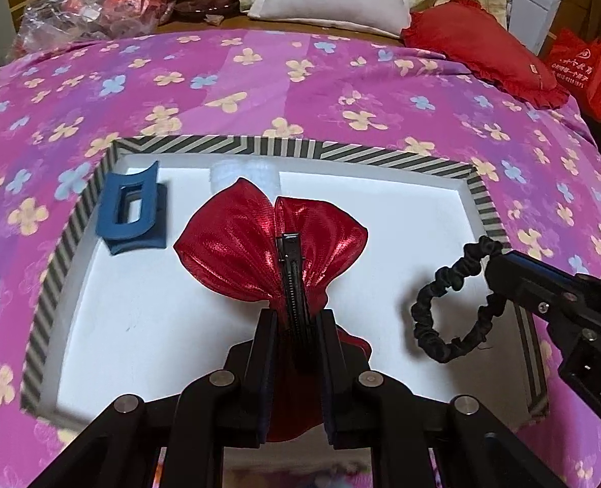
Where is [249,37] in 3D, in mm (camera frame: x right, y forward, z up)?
(-87, 449, 355)

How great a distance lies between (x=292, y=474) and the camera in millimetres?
146

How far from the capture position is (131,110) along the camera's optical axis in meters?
0.31

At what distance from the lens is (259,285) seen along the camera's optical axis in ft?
0.40

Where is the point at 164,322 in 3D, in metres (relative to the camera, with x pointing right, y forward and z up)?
(-0.089, 0.187, -0.051)

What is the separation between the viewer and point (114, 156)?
0.745 ft

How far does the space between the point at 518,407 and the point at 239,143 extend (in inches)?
11.85

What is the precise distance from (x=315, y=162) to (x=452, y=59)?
48.5 centimetres

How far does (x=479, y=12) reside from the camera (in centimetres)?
54.0

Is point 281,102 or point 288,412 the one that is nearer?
point 288,412

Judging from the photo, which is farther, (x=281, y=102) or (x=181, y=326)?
(x=281, y=102)

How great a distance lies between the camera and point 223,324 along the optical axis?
0.19 meters

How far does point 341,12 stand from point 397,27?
144 millimetres

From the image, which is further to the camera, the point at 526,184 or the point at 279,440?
the point at 526,184

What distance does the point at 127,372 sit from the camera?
16.5 centimetres

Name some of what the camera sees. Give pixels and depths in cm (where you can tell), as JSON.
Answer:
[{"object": "bed", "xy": [247, 69], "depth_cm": 37.5}, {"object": "red bow clip", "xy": [247, 243], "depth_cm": 12.2}, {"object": "black scrunchie", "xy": [450, 299]}, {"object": "striped-rimmed white tray", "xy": [58, 253], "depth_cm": 16.6}]

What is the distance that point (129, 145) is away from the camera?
0.763 feet

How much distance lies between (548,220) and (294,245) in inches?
13.36
